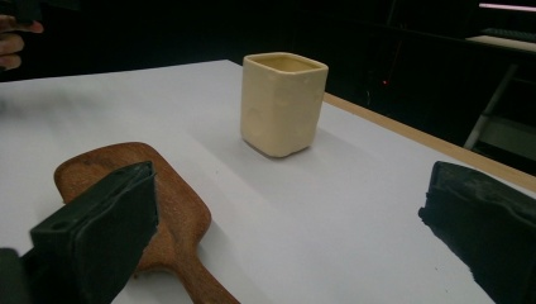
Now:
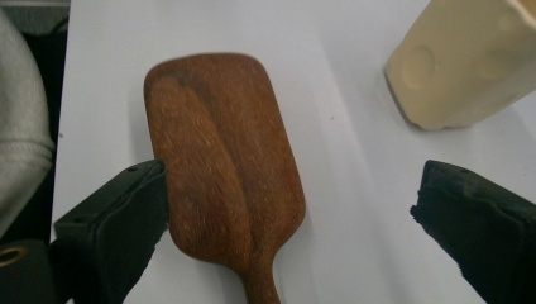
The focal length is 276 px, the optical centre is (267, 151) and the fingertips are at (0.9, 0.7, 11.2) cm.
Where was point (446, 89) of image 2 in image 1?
[273, 122]
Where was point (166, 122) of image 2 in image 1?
[78, 189]
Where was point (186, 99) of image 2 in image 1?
[93, 171]
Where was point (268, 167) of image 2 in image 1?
[170, 191]
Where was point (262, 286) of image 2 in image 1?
[192, 265]
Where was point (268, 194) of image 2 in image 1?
[176, 205]
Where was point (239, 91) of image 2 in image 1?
[135, 157]
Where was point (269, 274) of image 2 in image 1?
[195, 256]
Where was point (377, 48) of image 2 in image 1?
[233, 130]
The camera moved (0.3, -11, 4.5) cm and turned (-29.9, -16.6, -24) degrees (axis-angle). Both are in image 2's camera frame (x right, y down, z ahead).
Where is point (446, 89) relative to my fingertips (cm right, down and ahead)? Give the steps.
Match in image 1: (273, 122)
Lens distortion: small
With the camera's turn undone = (273, 122) rotated by (29.9, 16.6, 24) degrees = (418, -25)
Shift in y = -25 - 89 = -114 px
Pixels from centre = -25 - 151 = -176 px
Depth = (focal length * move down - pixels from centre * move ahead) / shift = (276 * (-11) - (-176) * 4.5) / (-114) = (-3036 - (-792)) / (-114) = -2244 / (-114) = 19.7 cm
Right of the camera = (x - centre x) * depth / focal length = (446 - 267) * 19.7 / 276 = 12.8 cm
Down from the camera = (y - centre y) * depth / focal length = (89 - 151) * 19.7 / 276 = -4.4 cm
Offset = (right, down, depth) - fingertips = (12.8, -4.4, 19.7) - (0.9, 0.7, 11.2) = (11.9, -5.1, 8.5) cm
If I closed now, would that point be between the fingertips? no
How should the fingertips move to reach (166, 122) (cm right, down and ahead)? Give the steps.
Match in image 1: (78, 189)
Lens distortion: small
With the camera's turn undone = (78, 189) rotated by (29.9, 16.6, 24) degrees = (193, -19)
Shift in y = -19 - 122 = -141 px
Pixels from centre = -19 - 151 = -170 px
Depth = (focal length * move down - pixels from centre * move ahead) / shift = (276 * (-11) - (-170) * 4.5) / (-141) = (-3036 - (-765)) / (-141) = -2271 / (-141) = 16.1 cm
Right of the camera = (x - centre x) * depth / focal length = (166 - 267) * 16.1 / 276 = -5.9 cm
Down from the camera = (y - centre y) * depth / focal length = (122 - 151) * 16.1 / 276 = -1.7 cm
Offset = (right, down, depth) - fingertips = (-5.9, -1.7, 16.1) - (0.9, 0.7, 11.2) = (-6.8, -2.4, 4.9) cm
If I closed now, would that point be between the fingertips? no
